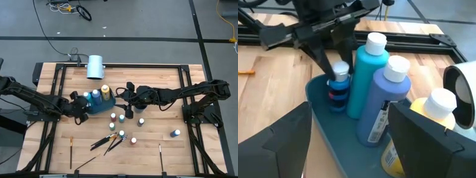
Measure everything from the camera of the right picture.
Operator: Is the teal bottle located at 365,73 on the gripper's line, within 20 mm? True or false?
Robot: False.
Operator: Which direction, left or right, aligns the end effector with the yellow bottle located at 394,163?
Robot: Right.
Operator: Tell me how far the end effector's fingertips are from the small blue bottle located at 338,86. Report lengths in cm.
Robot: 19.8 cm.
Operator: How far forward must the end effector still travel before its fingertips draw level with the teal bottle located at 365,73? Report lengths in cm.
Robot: 18.2 cm.
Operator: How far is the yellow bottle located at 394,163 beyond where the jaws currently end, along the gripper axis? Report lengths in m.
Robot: 0.124 m.
